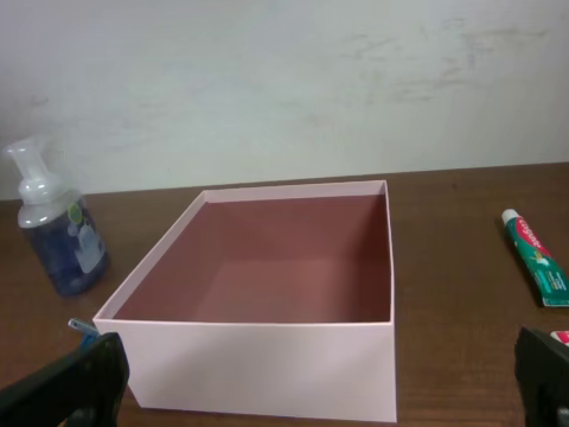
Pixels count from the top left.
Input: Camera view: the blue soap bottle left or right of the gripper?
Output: left
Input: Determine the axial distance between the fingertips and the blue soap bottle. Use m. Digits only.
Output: 0.290
